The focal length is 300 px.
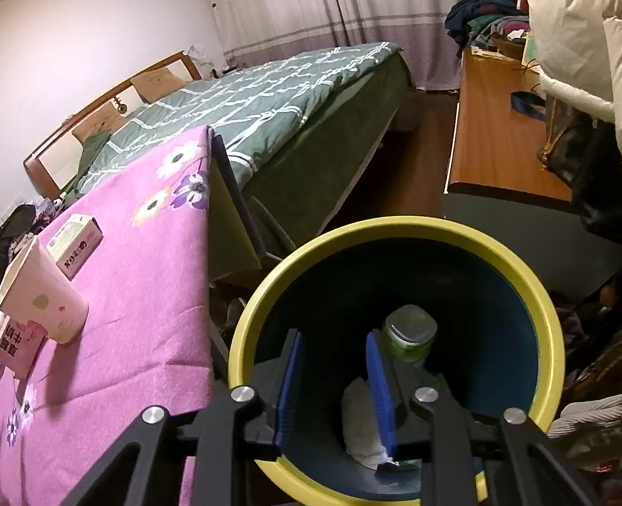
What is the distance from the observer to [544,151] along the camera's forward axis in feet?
1.339

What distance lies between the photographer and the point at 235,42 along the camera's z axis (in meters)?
2.728

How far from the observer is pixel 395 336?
0.280 metres

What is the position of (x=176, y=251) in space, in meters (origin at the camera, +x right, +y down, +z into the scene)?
(-0.114, -0.002, 0.232)

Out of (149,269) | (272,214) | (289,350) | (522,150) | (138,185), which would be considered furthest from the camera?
(272,214)

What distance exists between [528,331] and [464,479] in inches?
7.07

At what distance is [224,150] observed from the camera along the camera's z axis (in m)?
0.484

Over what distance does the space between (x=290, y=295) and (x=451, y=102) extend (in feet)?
8.470

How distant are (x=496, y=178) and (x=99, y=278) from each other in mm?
607

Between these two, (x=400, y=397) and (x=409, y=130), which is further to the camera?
(x=409, y=130)

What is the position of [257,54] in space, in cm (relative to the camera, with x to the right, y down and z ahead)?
(-64.4, -225.5, 276.5)

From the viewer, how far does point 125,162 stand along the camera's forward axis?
52.12 inches

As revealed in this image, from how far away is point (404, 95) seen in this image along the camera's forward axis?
165.4 centimetres

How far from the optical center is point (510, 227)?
1.472ft

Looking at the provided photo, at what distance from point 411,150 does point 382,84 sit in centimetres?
48.8

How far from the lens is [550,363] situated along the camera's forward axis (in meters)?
0.129

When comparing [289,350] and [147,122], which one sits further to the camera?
[147,122]

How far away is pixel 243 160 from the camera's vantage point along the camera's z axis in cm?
71.4

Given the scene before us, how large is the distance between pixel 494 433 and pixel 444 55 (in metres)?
2.874

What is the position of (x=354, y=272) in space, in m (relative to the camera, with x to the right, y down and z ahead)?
(0.040, 0.019, 0.275)

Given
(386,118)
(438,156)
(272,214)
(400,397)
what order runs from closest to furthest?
(400,397)
(272,214)
(386,118)
(438,156)

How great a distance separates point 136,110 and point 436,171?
2.411m

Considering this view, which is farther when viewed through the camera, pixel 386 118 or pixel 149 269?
pixel 386 118
